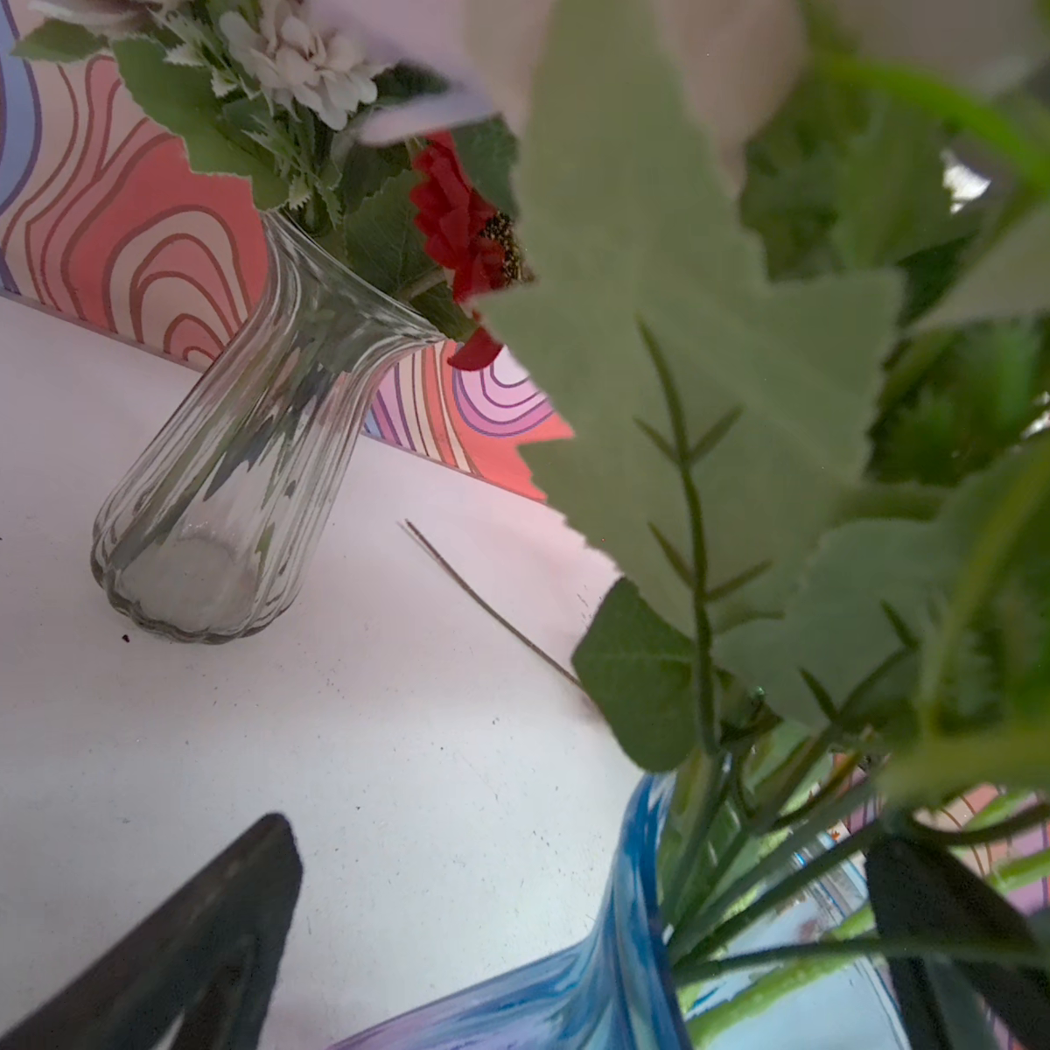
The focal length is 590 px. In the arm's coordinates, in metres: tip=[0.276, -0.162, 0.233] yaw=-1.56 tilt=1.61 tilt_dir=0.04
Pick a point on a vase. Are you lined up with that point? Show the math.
Vase: at (212, 519)
Spot straight below the gripper: below the image
Error right in the image ≈ -0.117 m
Error up in the image ≈ 0.196 m
Image right, in the arm's axes = (cos(yaw), sin(yaw)) = (cos(-1.56), sin(-1.56)) = (0.011, -1.000)
Image up, in the arm's axes = (-sin(yaw), cos(yaw)) = (1.000, 0.011)
Move = error right · image right + error up · image up = -0.117 · (0.011, -1.000) + 0.196 · (1.000, 0.011) = (0.195, 0.119) m
New position = tip + move = (0.276, -0.162) + (0.195, 0.119) = (0.471, -0.043) m
Distance to move = √(0.195² + 0.119²) = 0.228 m
Lined up (within 0.02 m)? 0.228 ≥ 0.02, so no
